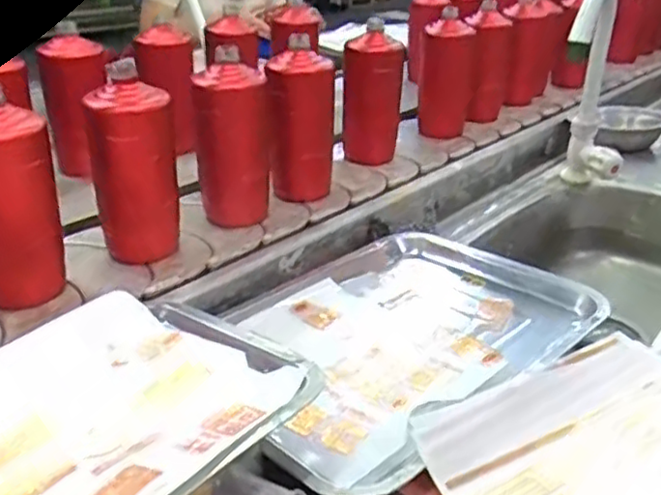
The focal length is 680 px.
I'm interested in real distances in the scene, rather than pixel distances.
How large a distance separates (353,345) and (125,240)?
0.849ft

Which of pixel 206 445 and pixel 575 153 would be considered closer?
pixel 206 445

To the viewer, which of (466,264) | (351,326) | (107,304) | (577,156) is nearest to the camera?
(107,304)

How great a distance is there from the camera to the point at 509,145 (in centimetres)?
101.1

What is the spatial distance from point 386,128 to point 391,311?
40.0cm

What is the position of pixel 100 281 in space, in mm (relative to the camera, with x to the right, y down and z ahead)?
(-227, 34, 672)

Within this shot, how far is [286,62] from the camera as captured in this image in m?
0.811

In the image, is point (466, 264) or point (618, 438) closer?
point (618, 438)

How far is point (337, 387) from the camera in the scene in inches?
21.51

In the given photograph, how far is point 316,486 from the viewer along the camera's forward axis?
1.409ft

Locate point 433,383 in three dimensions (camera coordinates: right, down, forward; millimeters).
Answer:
(83, 110, 551)

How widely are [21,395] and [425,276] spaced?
0.402 m

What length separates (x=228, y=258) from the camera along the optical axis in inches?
27.43

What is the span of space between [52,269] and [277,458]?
0.319 meters

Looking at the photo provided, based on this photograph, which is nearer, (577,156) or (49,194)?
(49,194)

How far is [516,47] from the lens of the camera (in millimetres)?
1195

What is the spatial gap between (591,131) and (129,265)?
0.630 m

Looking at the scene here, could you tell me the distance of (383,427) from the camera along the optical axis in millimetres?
509

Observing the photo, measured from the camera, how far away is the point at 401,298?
2.188 ft

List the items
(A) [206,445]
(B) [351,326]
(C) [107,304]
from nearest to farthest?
(A) [206,445]
(C) [107,304]
(B) [351,326]

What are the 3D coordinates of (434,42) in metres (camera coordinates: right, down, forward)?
(0.169, -0.333, 1.106)

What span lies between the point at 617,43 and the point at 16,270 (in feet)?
5.257

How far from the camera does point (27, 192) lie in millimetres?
595
